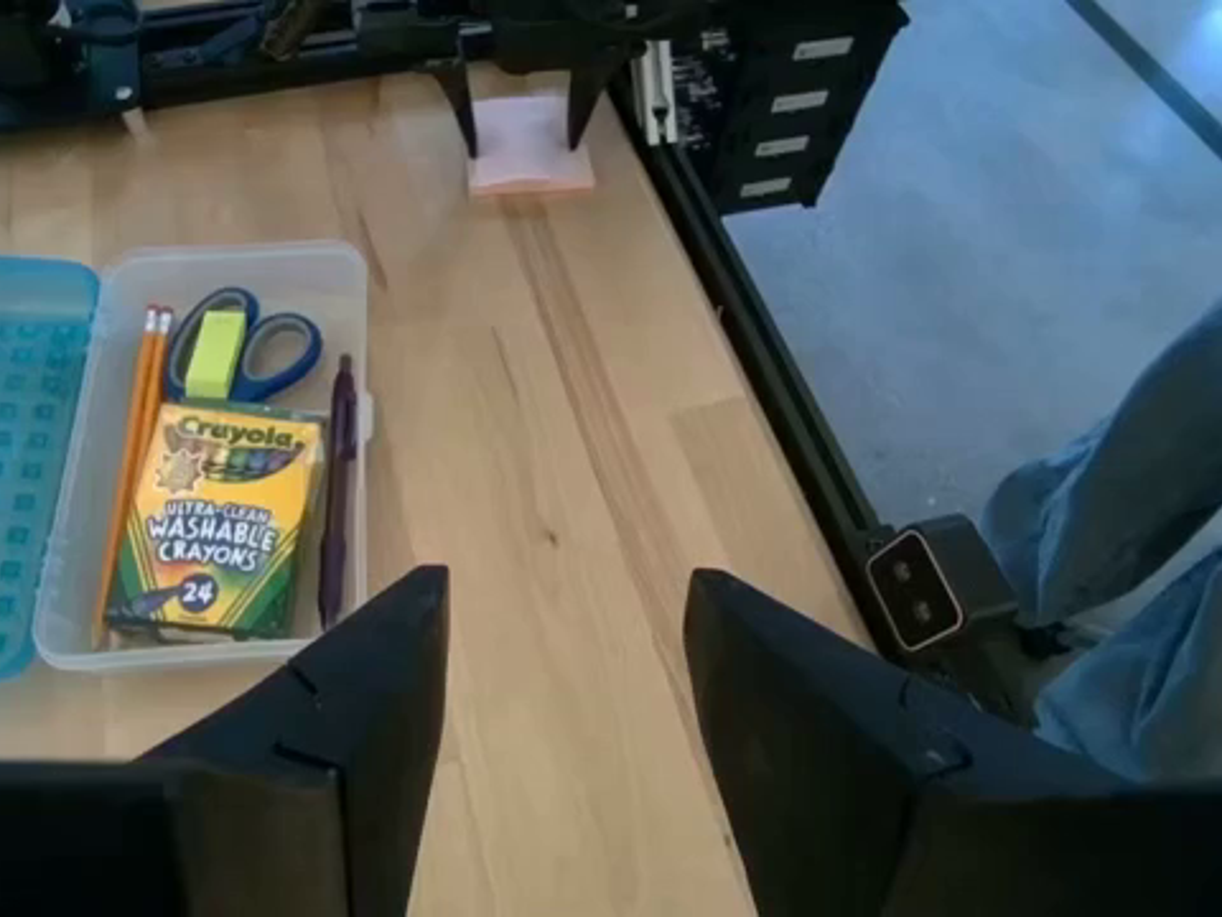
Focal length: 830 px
<question>What would you say the width of the yellow-green crayon box is?
A. 0.04 m B. 0.14 m C. 0.07 m D. 0.25 m</question>
<answer>C</answer>
<question>Does the blue-handled scissors or the yellow-green crayon box sit farther from the camera?
A. the yellow-green crayon box B. the blue-handled scissors</question>
<answer>B</answer>
<question>Give the depth of the dark purple pen relative to the camera.
A. 0.40 m B. 0.13 m C. 0.23 m</question>
<answer>A</answer>
<question>How long is the yellow-green crayon box in reality?
A. 0.10 m B. 0.16 m C. 0.04 m D. 0.07 m</question>
<answer>A</answer>
